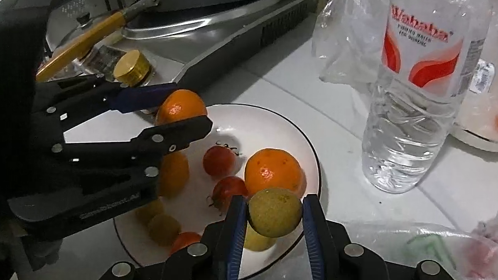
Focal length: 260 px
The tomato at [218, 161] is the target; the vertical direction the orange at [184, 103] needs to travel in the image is down.
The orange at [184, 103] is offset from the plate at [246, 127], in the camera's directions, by 1.5 inches to the left, 0.6 inches up and 2.8 inches back.
